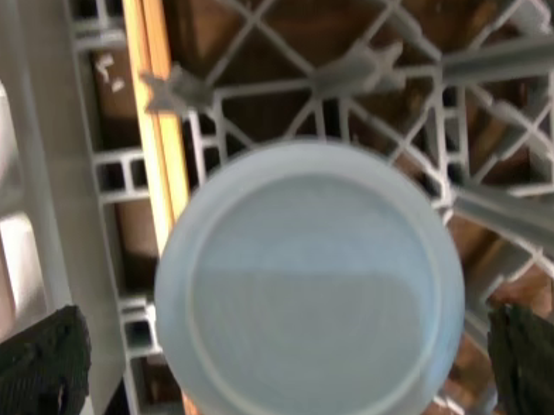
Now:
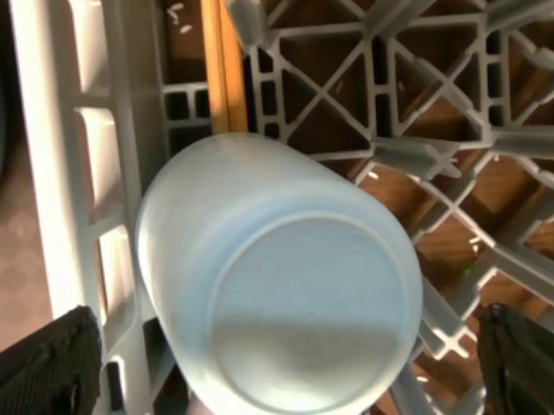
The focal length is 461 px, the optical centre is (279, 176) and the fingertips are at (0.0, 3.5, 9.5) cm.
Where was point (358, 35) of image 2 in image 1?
[307, 92]
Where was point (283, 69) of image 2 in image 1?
[227, 133]
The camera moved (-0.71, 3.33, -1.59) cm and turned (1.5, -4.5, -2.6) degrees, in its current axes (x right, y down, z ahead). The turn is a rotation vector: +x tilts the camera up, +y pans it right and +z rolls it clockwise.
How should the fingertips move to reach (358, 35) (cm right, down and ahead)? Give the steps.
In image 1: (307, 92)
Lens distortion: small
Corrected for the turn = (307, 92) rotated by (-1.5, 4.5, 2.6) degrees = (347, 106)
Disparity in y = 106 - 35 = 71 px
Pixels from centre = 106 - 176 = -70 px
Depth = (focal length * move down - pixels from centre * move ahead) / disparity = (461 * 3.33 - (-70) * (-1.59)) / 71 = (1535.13 - 111.3) / 71 = 1423.83 / 71 = 20.1 cm
Right of the camera = (x - centre x) * depth / focal length = (358 - 279) * 20.1 / 461 = 3.4 cm
Down from the camera = (y - centre y) * depth / focal length = (35 - 176) * 20.1 / 461 = -6.1 cm
From the fingertips = (right, down, depth) - fingertips = (3.4, -6.1, 20.1) - (0.0, 3.5, 9.5) = (3.4, -9.6, 10.6) cm
Would closing now pinch that exact spot? no
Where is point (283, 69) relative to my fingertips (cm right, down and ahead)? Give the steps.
In image 1: (227, 133)
Lens distortion: small
Corrected for the turn = (227, 133) rotated by (-1.5, 4.5, 2.6) degrees = (265, 144)
Disparity in y = 144 - 69 = 75 px
Pixels from centre = 144 - 176 = -32 px
Depth = (focal length * move down - pixels from centre * move ahead) / disparity = (461 * 3.33 - (-32) * (-1.59)) / 75 = (1535.13 - 50.88) / 75 = 1484.25 / 75 = 19.8 cm
Right of the camera = (x - centre x) * depth / focal length = (283 - 279) * 19.8 / 461 = 0.2 cm
Down from the camera = (y - centre y) * depth / focal length = (69 - 176) * 19.8 / 461 = -4.6 cm
From the fingertips = (right, down, depth) - fingertips = (0.2, -4.6, 19.8) - (0.0, 3.5, 9.5) = (0.2, -8.1, 10.3) cm
Would closing now pinch that exact spot? no
